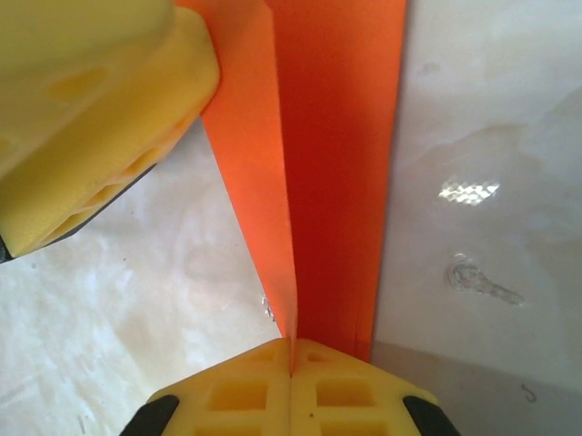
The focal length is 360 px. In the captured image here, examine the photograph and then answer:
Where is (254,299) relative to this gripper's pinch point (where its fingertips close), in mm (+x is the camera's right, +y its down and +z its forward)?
(-12, -12, 15)

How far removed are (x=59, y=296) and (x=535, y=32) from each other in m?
0.22

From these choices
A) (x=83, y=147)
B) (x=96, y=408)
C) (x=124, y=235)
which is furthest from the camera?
(x=96, y=408)

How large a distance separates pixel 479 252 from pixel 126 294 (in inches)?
5.28

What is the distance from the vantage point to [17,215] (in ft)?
0.22

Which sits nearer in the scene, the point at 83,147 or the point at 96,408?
the point at 83,147

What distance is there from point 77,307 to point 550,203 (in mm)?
195

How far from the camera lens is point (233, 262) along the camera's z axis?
0.11 meters

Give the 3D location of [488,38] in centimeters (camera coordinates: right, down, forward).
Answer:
(3.8, -3.5, 6.8)

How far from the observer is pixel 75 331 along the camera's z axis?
18.0 centimetres

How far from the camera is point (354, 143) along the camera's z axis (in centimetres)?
8.3

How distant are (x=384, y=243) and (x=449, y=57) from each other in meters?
0.04

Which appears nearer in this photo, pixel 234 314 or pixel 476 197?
pixel 476 197

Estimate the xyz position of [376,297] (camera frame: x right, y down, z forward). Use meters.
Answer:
(0.020, 0.018, 0.085)

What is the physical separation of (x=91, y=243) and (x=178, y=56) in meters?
0.13

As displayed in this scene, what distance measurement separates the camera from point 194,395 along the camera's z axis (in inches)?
2.51

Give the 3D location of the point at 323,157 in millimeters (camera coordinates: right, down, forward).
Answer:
(8, -16, 86)

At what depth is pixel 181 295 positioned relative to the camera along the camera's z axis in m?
0.13

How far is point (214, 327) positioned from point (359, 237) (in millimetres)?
62

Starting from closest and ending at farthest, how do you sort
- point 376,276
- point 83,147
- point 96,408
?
point 83,147 → point 376,276 → point 96,408

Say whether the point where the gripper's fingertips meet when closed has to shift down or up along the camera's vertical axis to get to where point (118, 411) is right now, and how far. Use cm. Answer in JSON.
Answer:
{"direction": "down", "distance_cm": 5.0}

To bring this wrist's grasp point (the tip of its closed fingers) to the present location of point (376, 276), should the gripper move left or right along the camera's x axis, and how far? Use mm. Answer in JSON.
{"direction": "right", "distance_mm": 19}

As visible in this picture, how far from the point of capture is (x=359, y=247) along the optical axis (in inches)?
3.35

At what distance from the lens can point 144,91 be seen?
0.06 m

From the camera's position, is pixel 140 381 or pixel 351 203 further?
pixel 140 381

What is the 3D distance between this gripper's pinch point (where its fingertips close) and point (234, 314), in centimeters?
2.8

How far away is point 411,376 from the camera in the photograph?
82 mm
